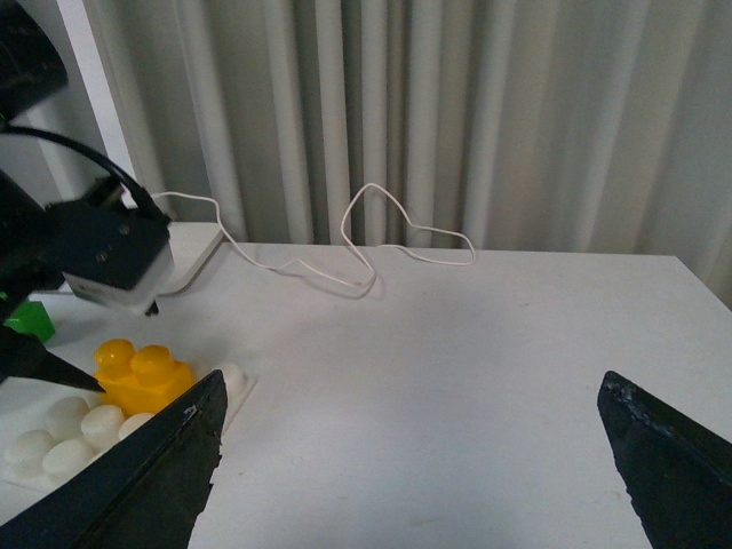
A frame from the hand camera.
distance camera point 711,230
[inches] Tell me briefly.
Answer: Looking through the camera, point 711,230 is about 21.4 inches away.
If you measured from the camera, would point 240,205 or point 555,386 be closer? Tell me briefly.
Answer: Between point 555,386 and point 240,205, the nearer to the camera turns out to be point 555,386.
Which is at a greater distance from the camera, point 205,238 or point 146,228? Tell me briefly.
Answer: Checking point 205,238 against point 146,228, the farther from the camera turns out to be point 205,238.
